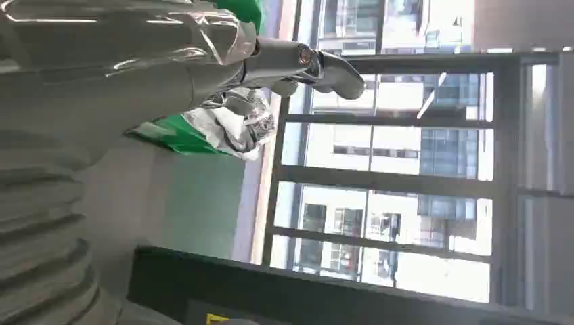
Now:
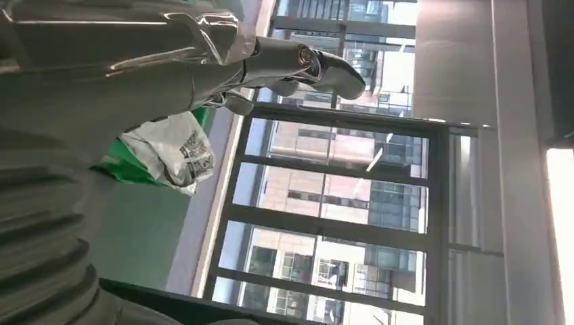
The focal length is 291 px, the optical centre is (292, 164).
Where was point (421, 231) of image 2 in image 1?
[482, 177]
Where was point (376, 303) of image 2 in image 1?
[432, 253]
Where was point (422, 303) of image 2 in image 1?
[487, 252]
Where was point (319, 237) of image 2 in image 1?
[370, 191]
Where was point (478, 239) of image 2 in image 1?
[555, 182]
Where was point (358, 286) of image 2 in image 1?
[412, 237]
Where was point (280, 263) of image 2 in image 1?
[331, 218]
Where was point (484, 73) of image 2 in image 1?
out of view
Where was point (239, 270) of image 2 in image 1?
[293, 227]
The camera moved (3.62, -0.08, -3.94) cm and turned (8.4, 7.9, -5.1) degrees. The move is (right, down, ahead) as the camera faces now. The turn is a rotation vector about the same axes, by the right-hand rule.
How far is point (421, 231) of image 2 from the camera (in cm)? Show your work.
Match in image 1: (482, 177)
Lens distortion: small
Corrected for the turn = (482, 177) rotated by (-8.4, -7.9, 5.1) degrees = (429, 232)
Parallax in x = 429 - 421 = 8 px, too small to triangulate
Depth ≈ 180.9 cm
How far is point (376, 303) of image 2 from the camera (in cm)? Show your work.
Match in image 1: (432, 253)
Lens distortion: small
Corrected for the turn = (432, 253) rotated by (-8.4, -7.9, 5.1) degrees = (382, 307)
Parallax in x = 382 - 376 = 6 px, too small to triangulate
Depth ≈ 175.5 cm
